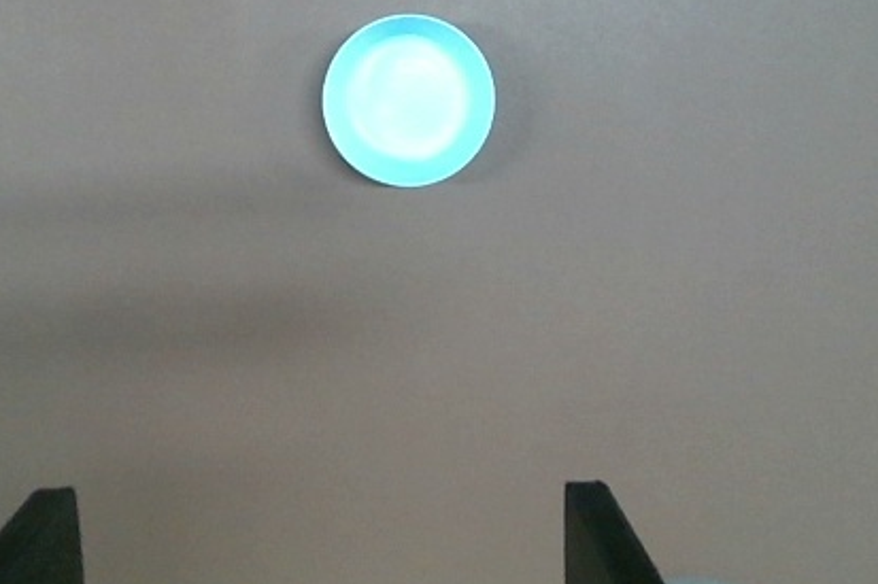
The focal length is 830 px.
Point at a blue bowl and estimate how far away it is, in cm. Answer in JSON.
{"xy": [411, 100], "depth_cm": 61.1}
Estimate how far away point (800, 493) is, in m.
0.66
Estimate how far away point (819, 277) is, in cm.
62.7
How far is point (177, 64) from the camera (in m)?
0.61
